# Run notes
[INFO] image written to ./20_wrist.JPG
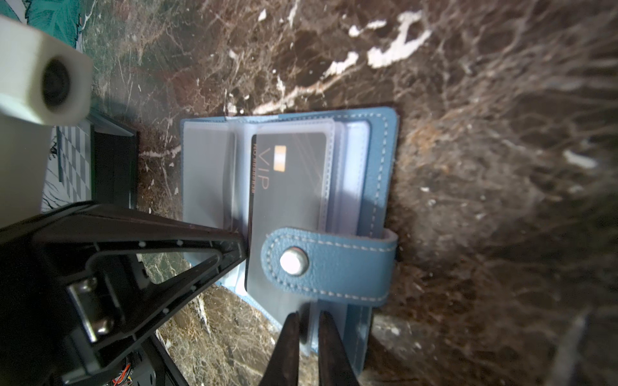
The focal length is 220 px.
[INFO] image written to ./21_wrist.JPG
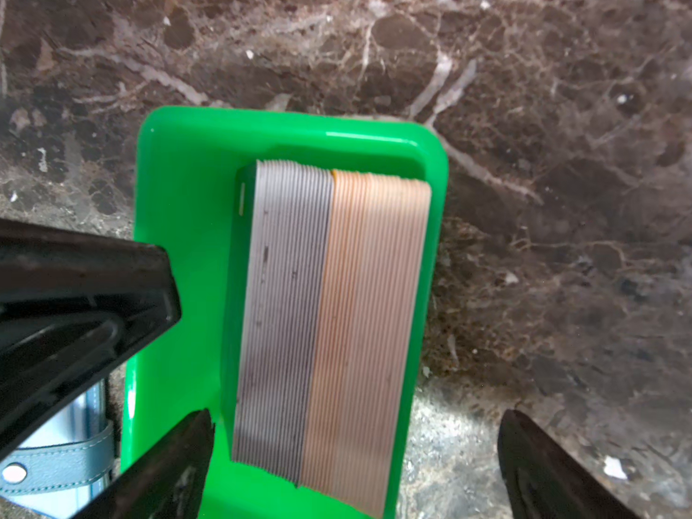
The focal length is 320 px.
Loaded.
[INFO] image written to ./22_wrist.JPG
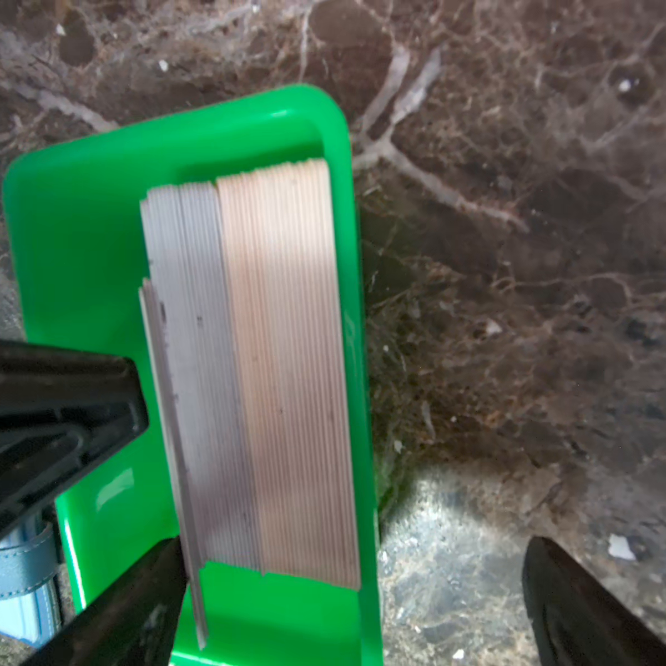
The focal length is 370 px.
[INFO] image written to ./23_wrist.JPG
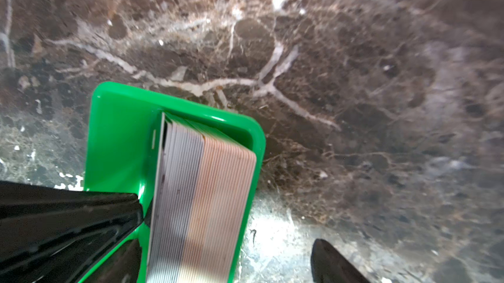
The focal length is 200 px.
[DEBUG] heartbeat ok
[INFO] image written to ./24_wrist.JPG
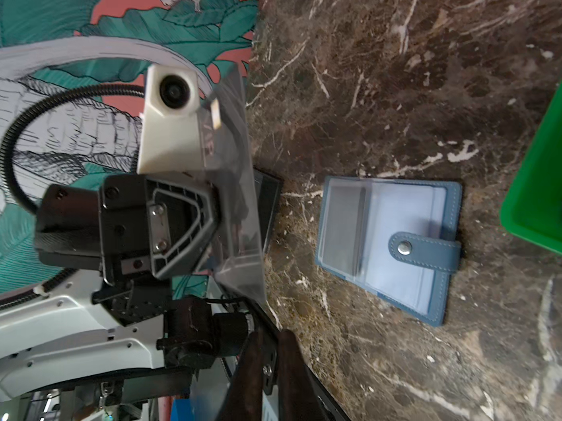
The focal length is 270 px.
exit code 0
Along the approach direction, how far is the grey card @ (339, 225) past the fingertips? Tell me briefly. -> 18.8 cm forward.
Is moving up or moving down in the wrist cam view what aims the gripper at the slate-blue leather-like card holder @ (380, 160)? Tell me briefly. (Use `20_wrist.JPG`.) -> The gripper should go up.
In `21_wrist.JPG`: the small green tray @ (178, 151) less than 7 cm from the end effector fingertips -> No
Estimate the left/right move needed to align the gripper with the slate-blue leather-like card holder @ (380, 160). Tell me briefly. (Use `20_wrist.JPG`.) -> Close to 2.8 cm to the right.
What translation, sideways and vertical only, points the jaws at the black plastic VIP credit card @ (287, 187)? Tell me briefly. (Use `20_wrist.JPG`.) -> Translate 0.7 cm to the left and 4.8 cm up.
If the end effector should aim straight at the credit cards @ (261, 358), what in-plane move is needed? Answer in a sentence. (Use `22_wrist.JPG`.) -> Move the gripper 1.9 cm to the left and 4.8 cm up.
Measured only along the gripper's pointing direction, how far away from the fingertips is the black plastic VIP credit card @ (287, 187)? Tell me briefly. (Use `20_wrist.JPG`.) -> Something like 2.9 cm.
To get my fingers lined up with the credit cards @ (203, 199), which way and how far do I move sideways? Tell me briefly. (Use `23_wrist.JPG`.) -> It comes to 0.9 cm to the left.
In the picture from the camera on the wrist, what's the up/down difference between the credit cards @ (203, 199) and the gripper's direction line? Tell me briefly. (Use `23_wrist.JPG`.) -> 2.2 cm up in the wrist view.
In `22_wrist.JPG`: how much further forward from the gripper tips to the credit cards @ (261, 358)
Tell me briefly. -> Around 1.2 cm to go.
